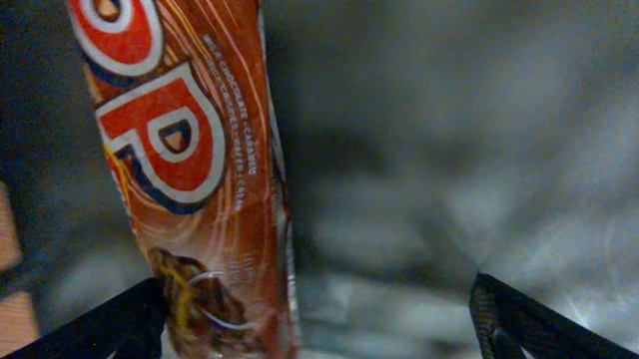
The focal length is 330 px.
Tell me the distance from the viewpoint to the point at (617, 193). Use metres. ~0.08 m
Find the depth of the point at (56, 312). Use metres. ~0.11 m
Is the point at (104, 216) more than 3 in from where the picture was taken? yes
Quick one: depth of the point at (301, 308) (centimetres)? ~11 cm
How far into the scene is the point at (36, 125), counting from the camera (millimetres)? ~92 mm
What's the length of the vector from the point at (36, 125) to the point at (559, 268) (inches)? ~6 in
